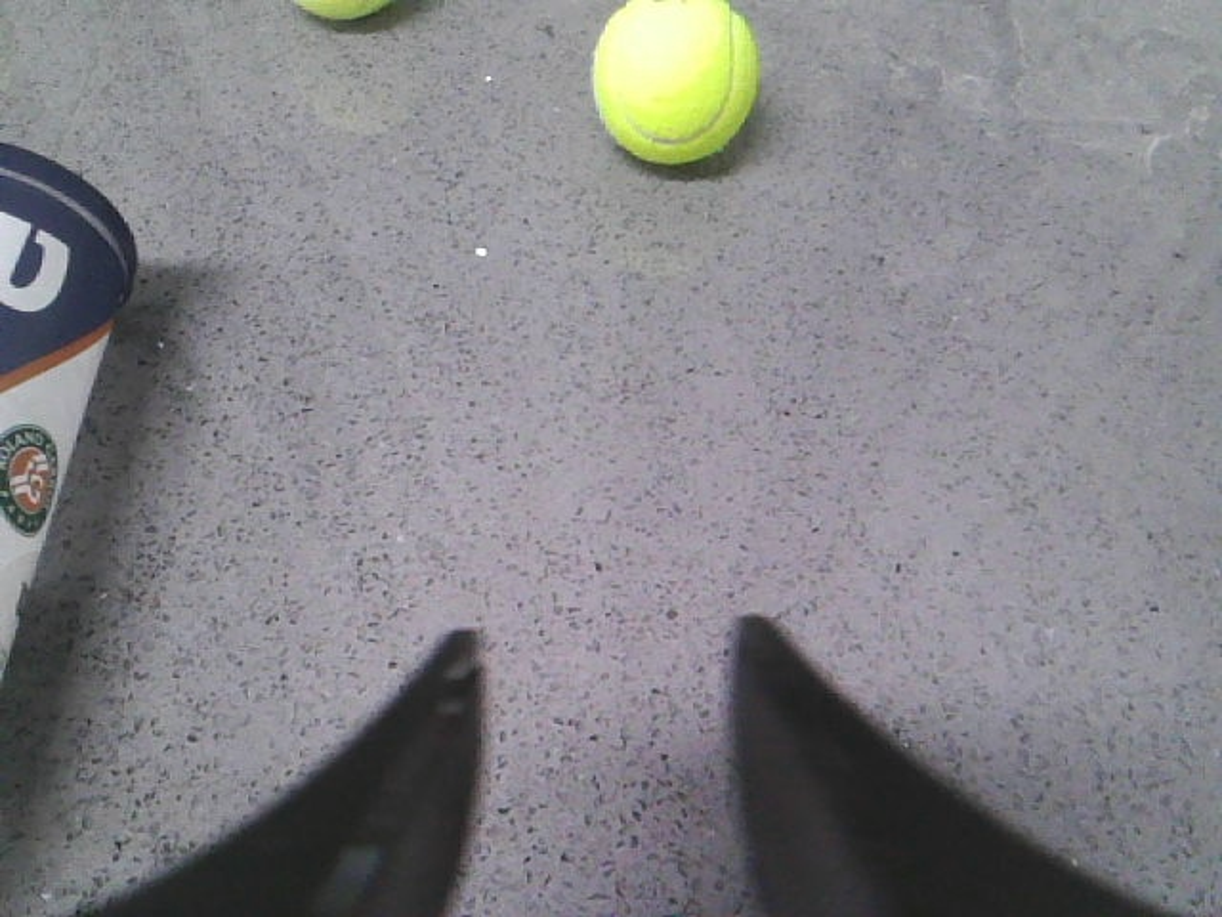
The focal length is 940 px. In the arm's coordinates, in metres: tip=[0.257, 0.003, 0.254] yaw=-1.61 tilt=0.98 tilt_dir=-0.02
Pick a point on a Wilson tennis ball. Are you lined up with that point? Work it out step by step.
Wilson tennis ball: at (676, 62)
Where the gripper would land if lowered vertically: (651, 911)
Gap right in the image ≈ 0.022 m
Gap up in the image ≈ 0.281 m
Image right, in the arm's axes = (cos(yaw), sin(yaw)) = (cos(-1.61), sin(-1.61)) = (-0.039, -0.999)
Image up, in the arm's axes = (-sin(yaw), cos(yaw)) = (0.999, -0.039)
Move = gap right · image right + gap up · image up = 0.022 · (-0.039, -0.999) + 0.281 · (0.999, -0.039) = (0.280, -0.033) m
Target = tip + move = (0.257, 0.003) + (0.280, -0.033) = (0.537, -0.030) m
Length of the move = √(0.280² + (-0.033)²) = 0.282 m
Lined up (within 0.02 m)? 0.282 ≥ 0.02, so no
